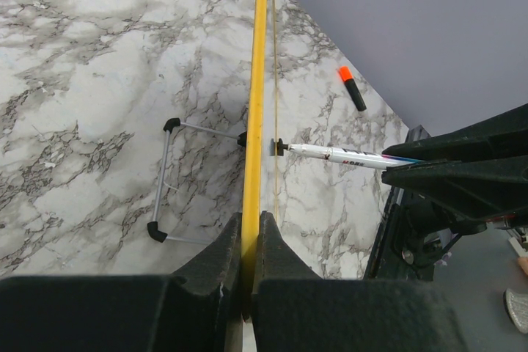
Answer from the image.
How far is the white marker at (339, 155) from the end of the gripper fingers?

around 9 centimetres

